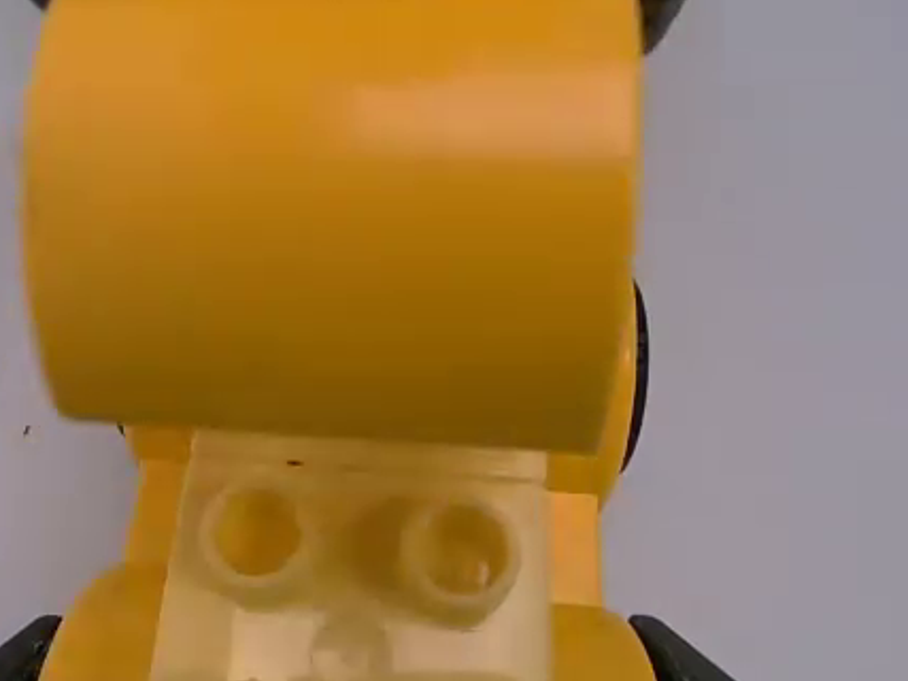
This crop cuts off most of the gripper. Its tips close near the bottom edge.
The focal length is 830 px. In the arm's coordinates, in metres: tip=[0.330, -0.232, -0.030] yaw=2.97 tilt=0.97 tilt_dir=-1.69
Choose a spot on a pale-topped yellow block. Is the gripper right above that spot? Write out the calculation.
Pale-topped yellow block: pixel (343, 650)
Spot straight below the gripper: (335, 667)
Gap right in the picture ~ 0.004 m
Gap up in the picture ~ -0.003 m
Picture right, in the arm's axes = (cos(yaw), sin(yaw)) = (cos(2.97), sin(2.97)) = (-0.985, 0.171)
Picture up, in the arm's axes = (-sin(yaw), cos(yaw)) = (-0.171, -0.985)
Move = gap right * picture right + gap up * picture up = 0.004 * (-0.985, 0.171) + (-0.003) * (-0.171, -0.985) = (-0.003, 0.004) m
Target = tip + move = (0.330, -0.232) + (-0.003, 0.004) = (0.327, -0.228) m
Distance to move = sqrt((-0.003)**2 + 0.004**2) = 0.005 m
Lined up (within 0.02 m)? 0.005 < 0.02, so yes
